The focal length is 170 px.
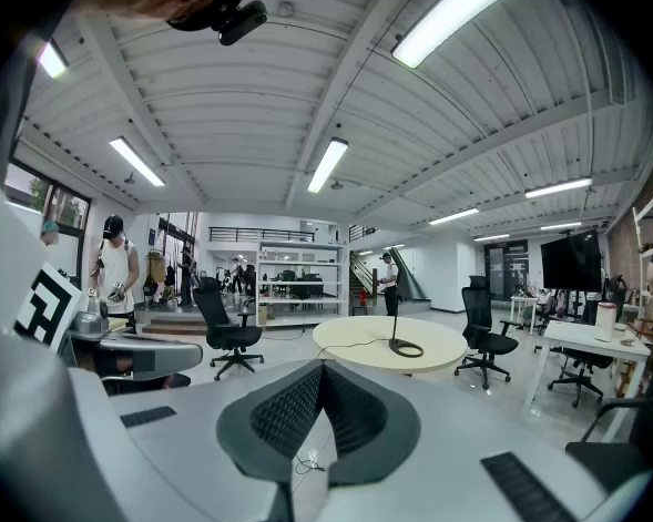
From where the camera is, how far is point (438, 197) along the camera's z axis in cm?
329.4

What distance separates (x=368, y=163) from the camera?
2500 millimetres

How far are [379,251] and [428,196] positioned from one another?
3.26m

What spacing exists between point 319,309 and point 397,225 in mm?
3486

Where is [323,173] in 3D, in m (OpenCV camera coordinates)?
(-0.044, -1.219, 2.227)

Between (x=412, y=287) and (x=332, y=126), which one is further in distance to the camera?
(x=332, y=126)

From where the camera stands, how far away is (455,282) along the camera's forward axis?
4559 mm

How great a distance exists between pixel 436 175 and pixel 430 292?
429.8 centimetres

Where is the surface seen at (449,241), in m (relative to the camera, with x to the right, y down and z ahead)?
(3.980, -0.708, 4.794)

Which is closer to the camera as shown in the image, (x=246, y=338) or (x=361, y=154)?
(x=246, y=338)

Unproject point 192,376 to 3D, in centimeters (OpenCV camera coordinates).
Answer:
(-159.1, 132.7, 139.8)

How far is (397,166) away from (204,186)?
3.69 meters

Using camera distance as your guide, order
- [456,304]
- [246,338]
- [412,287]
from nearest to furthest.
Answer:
[412,287] → [246,338] → [456,304]

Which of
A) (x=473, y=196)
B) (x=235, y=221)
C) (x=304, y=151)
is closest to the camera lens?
(x=304, y=151)

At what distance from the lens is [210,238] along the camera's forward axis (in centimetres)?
586.0

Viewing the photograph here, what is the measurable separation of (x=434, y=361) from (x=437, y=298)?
556.0cm

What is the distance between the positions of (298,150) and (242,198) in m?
2.17

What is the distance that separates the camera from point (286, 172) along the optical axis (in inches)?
109.50

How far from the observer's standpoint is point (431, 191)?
3090 millimetres

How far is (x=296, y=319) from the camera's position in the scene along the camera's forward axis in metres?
3.56

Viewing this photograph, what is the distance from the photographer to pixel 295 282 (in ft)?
11.39

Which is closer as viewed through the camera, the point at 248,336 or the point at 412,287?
the point at 412,287

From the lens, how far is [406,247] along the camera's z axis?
6222 mm
